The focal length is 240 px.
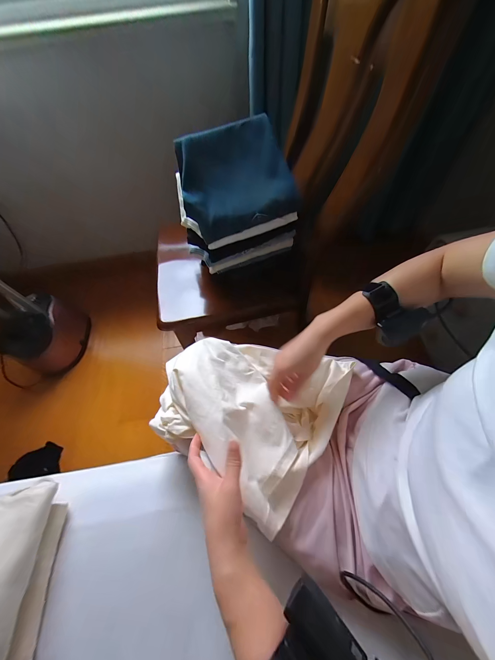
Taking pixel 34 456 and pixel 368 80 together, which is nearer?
pixel 368 80

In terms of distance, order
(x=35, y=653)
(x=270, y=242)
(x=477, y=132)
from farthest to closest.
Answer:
(x=477, y=132), (x=270, y=242), (x=35, y=653)

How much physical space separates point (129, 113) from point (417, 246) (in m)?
1.342

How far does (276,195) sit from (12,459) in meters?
1.278

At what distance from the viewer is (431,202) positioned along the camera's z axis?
1098 mm

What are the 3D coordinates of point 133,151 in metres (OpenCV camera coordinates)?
(-0.623, -0.976, 1.312)

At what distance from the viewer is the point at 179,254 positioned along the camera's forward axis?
816 millimetres

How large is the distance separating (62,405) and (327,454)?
1099 millimetres

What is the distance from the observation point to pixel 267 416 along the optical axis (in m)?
0.384

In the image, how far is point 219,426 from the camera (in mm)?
352

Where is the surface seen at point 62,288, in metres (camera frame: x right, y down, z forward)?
(-0.807, -0.180, 1.044)

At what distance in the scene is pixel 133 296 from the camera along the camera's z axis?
1.188 meters

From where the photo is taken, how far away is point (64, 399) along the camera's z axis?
1.021 m

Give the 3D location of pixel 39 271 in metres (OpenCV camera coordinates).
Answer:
(-0.851, -0.239, 0.979)

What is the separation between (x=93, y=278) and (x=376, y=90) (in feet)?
3.774

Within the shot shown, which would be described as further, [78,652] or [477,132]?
[477,132]

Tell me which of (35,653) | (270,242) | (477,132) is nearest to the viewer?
(35,653)

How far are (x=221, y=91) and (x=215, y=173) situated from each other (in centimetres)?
43.6

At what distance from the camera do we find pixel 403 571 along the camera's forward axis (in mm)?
282

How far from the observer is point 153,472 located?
1.474 ft

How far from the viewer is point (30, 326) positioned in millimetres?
949

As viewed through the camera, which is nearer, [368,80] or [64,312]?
[368,80]

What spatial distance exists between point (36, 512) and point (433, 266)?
2.227ft
